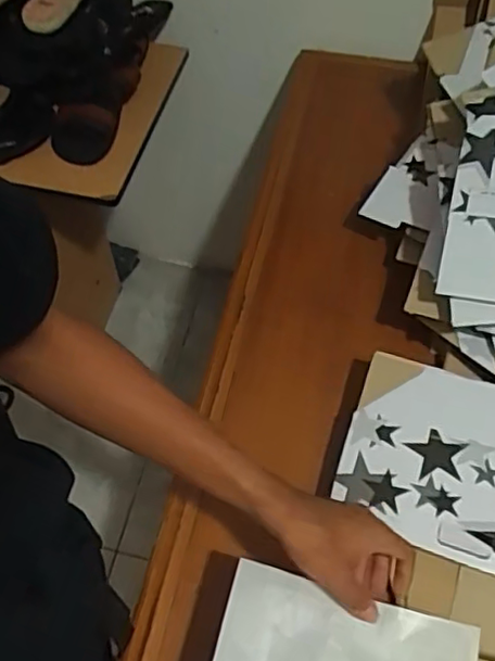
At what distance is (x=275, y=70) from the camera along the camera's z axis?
1276mm

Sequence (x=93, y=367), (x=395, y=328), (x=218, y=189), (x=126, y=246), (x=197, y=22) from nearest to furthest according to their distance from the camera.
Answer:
(x=93, y=367)
(x=395, y=328)
(x=197, y=22)
(x=218, y=189)
(x=126, y=246)

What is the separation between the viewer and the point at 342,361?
2.808 ft

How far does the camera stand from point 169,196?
5.377 ft

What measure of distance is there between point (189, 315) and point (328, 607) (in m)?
1.254

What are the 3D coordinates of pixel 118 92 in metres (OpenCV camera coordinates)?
(-0.209, -0.385, 1.063)

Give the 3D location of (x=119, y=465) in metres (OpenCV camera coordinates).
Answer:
(-0.285, 0.300, 1.463)

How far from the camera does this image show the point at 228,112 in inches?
54.56

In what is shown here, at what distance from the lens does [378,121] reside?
1.081 meters

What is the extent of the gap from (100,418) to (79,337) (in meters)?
0.068

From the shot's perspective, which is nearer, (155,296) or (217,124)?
(217,124)

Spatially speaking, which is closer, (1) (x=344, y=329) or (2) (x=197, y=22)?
(1) (x=344, y=329)

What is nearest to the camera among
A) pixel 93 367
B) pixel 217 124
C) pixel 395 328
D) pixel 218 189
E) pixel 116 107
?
pixel 93 367

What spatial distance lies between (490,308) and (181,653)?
47.9 cm

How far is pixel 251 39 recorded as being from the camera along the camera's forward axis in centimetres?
123.6

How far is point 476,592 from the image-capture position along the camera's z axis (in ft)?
2.167

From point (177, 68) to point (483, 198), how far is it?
68.7cm

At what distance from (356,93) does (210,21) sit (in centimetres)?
32.1

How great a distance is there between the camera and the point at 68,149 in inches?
41.72

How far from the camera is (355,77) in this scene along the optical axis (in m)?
1.145

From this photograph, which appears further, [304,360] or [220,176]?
[220,176]

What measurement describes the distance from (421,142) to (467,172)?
0.184 meters

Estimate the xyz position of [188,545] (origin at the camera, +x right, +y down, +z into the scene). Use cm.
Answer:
(-6.5, 23.5, 72.0)
